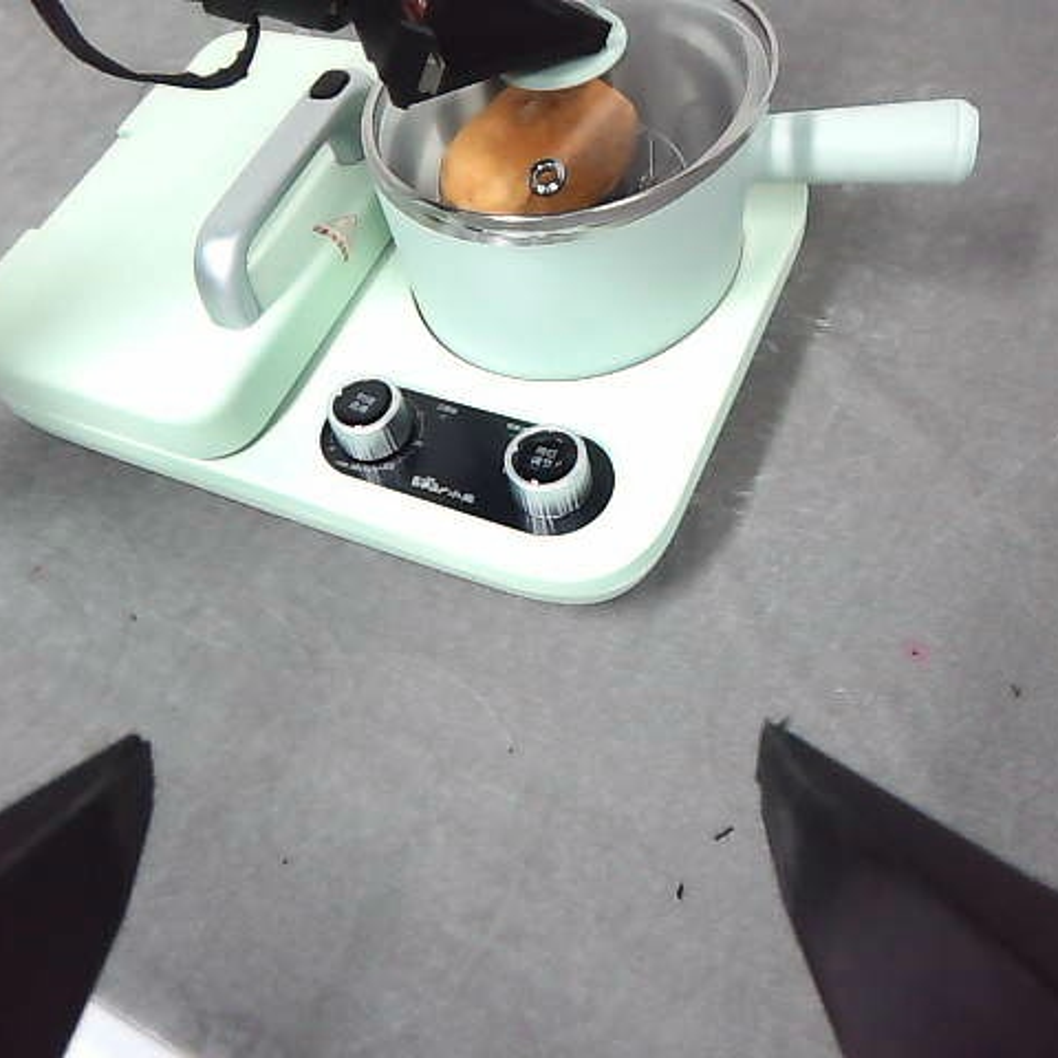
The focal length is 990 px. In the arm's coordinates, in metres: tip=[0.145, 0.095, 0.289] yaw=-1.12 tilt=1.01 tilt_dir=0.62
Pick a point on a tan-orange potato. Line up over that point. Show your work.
Tan-orange potato: at (541, 148)
Where the gripper would land: below the image
Error right in the image: about 0.002 m
Error up in the image: about 0.297 m
Image right, in the arm's axes = (cos(yaw), sin(yaw)) = (cos(-1.12), sin(-1.12)) = (0.436, -0.900)
Image up, in the arm's axes = (-sin(yaw), cos(yaw)) = (0.900, 0.436)
Move = error right * image right + error up * image up = 0.002 * (0.436, -0.900) + 0.297 * (0.900, 0.436) = (0.268, 0.128) m
Target = tip + move = (0.145, 0.095) + (0.268, 0.128) = (0.413, 0.223) m
Distance to move = sqrt(0.268^2 + 0.128^2) = 0.297 m
Lined up before the move (within 0.02 m)? 0.297 >= 0.02, so no
